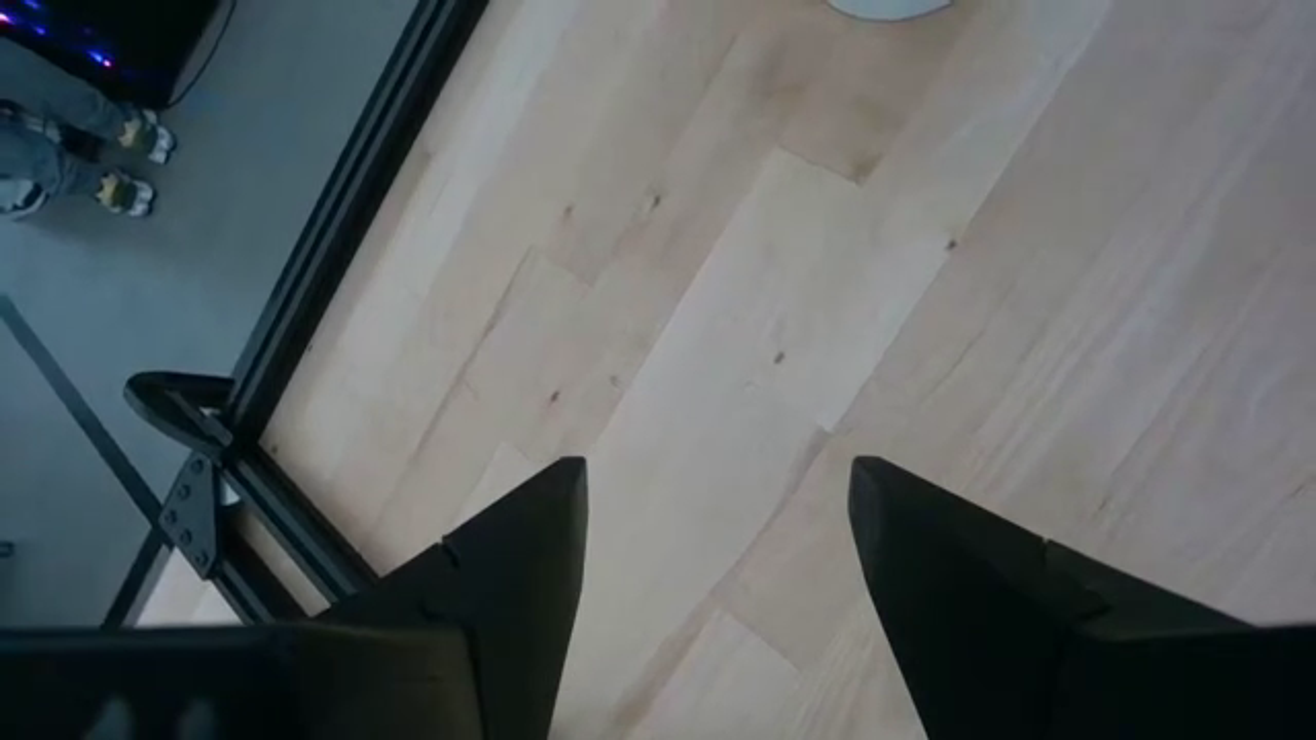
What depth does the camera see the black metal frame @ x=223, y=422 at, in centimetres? approx. 41.8 centimeters
